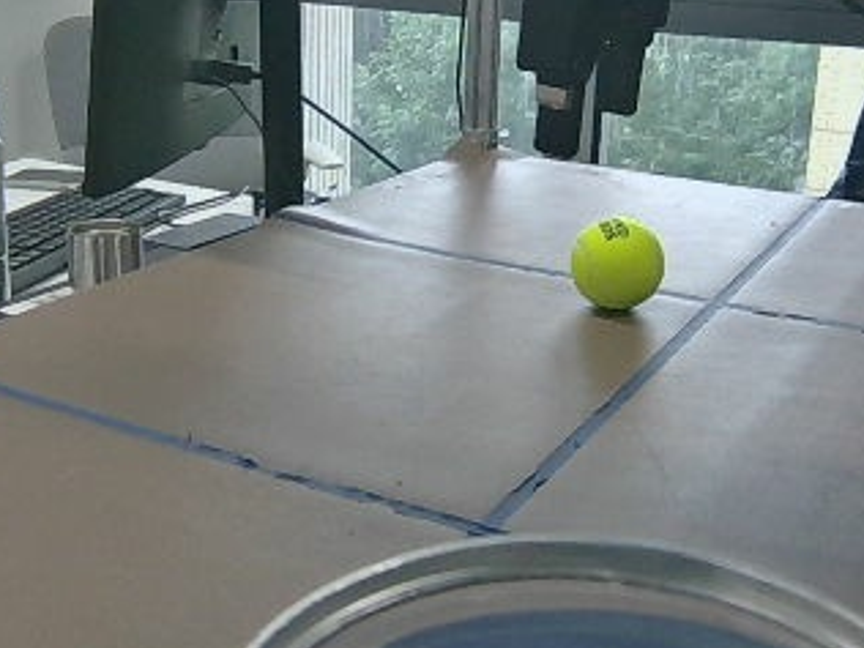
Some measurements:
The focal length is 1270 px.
(1) What's the range from the camera to the ball? Use centimetres. Leave out the unit.
Solution: 88.8
(2) How wide does the hand have to open to take the ball? Use centimetres. Leave out the unit.
Solution: 6.3
